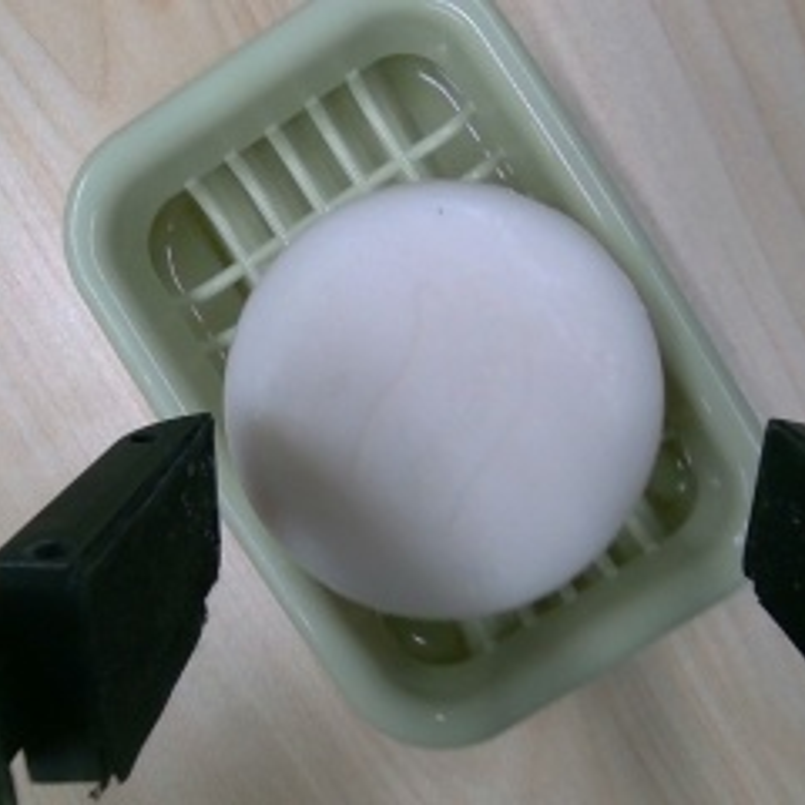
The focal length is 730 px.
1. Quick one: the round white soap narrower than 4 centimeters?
No
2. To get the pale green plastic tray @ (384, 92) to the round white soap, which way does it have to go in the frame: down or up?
down
